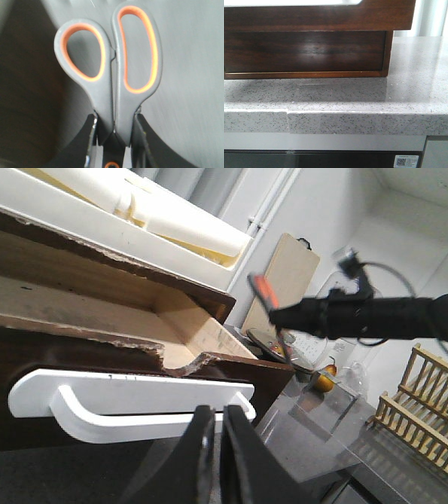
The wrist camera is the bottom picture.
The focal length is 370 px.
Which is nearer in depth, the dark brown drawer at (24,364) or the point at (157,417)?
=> dark brown drawer at (24,364)
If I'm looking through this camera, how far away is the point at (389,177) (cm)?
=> 146.8
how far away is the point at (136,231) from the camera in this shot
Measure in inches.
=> 13.4
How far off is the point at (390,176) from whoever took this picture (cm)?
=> 145.0
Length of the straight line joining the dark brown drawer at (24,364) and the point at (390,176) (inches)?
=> 62.8
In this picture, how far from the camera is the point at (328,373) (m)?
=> 1.236
